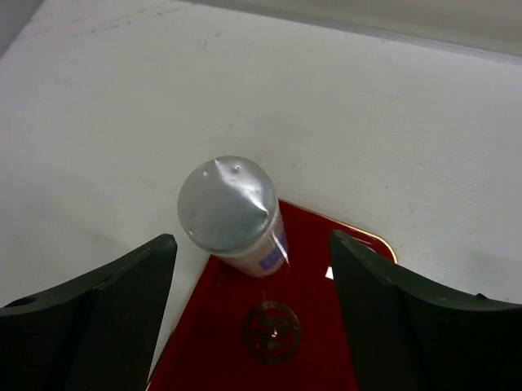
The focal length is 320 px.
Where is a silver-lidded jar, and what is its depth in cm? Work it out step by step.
Location: (229, 215)
Edge pixels: (183, 229), (278, 208)
Apparent size = sqrt((278 - 183)**2 + (229 - 208)**2) = 97 px
Actual size ~ 5.4 cm
Depth = focal length * actual size / apparent size = 320 * 5.4 / 97 = 17.8 cm
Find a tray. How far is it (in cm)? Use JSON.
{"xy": [269, 333], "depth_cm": 29.6}
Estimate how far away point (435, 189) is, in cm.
32.4
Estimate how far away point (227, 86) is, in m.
0.395
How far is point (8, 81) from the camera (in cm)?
44.3
